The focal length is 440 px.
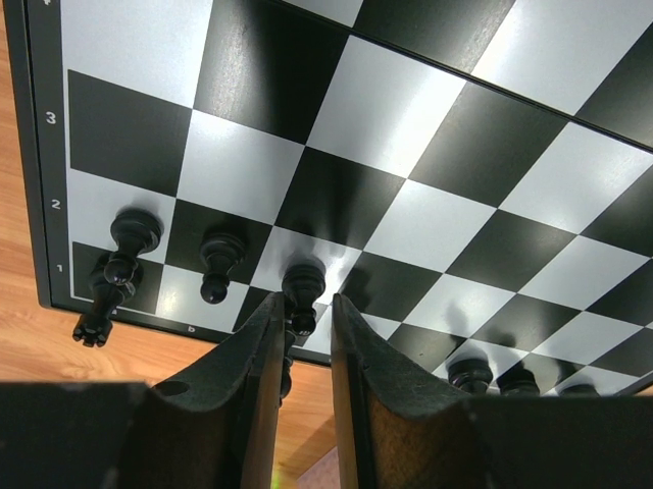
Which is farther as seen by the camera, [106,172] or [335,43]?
[106,172]

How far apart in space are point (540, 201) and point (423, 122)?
1.87 inches

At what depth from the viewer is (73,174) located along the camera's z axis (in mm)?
129

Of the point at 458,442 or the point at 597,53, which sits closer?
the point at 458,442

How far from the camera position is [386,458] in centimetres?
5.2

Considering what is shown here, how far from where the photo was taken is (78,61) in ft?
0.349

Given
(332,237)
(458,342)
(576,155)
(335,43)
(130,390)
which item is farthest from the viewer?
(458,342)

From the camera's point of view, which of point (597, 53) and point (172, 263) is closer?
point (597, 53)

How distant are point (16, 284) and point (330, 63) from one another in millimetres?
171

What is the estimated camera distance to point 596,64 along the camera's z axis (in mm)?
109

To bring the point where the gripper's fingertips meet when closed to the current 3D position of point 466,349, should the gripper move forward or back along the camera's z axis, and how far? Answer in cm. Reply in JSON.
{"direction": "forward", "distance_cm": 4.4}

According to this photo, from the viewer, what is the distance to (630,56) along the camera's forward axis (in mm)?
107

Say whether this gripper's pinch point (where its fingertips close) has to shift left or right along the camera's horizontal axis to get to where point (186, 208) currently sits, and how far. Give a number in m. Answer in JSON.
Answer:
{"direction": "left", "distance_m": 0.038}

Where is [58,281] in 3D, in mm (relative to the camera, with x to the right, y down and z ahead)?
(-102, 14, 163)

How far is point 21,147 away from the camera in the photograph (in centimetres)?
12.4

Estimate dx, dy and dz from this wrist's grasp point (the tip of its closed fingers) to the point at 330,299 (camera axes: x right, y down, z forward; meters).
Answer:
(0.008, 0.002, 0.020)

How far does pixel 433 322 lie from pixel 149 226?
114mm

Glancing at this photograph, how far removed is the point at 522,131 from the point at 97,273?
144 millimetres

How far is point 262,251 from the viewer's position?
0.151 meters

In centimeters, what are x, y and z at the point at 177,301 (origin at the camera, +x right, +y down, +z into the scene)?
(-5.8, 2.2, 17.0)

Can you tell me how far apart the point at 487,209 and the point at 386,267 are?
0.039m

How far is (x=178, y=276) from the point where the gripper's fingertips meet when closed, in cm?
5.0

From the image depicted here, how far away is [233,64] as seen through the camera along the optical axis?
108mm

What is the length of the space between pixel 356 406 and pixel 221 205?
0.088 meters

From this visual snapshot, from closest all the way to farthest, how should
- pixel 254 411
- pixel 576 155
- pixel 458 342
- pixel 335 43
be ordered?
1. pixel 254 411
2. pixel 335 43
3. pixel 576 155
4. pixel 458 342

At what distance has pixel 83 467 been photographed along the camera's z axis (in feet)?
0.096

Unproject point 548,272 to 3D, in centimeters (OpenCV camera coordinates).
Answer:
(7.9, 1.0, 15.9)
